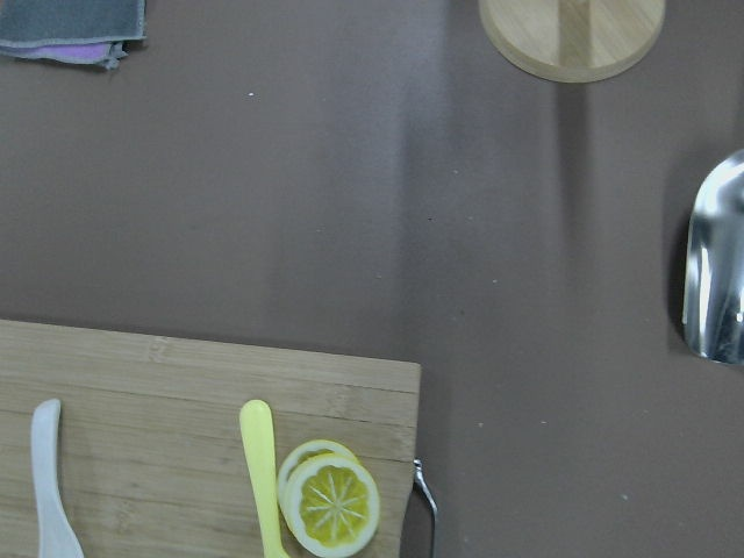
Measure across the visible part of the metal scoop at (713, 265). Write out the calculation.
True size ≈ 12.9 cm
Edge pixels: (713, 170), (713, 359)
Size in pixels = 359 − 170 = 189 px
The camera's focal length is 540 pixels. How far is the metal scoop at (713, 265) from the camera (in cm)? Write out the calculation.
Depth = focal length × true size / size in pixels = 540 × 12.9 / 189 = 36.9 cm
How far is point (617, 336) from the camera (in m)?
0.38
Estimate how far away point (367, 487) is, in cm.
33.5
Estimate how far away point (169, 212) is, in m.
0.43
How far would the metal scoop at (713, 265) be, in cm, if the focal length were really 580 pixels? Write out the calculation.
Depth = focal length × true size / size in pixels = 580 × 12.9 / 189 = 39.6 cm
